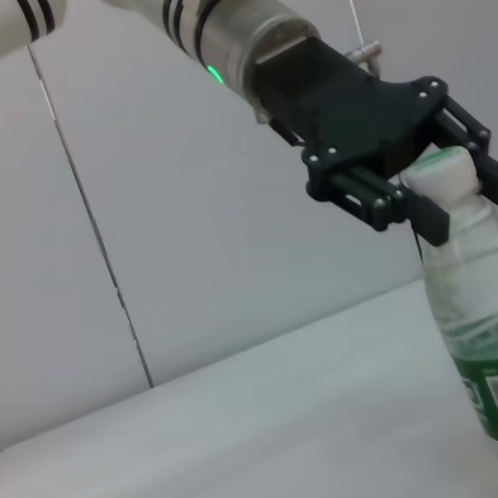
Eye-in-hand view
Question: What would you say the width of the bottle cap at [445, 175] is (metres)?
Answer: Somewhere near 0.031 metres.

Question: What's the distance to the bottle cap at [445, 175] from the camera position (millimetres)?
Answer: The depth is 368 millimetres.

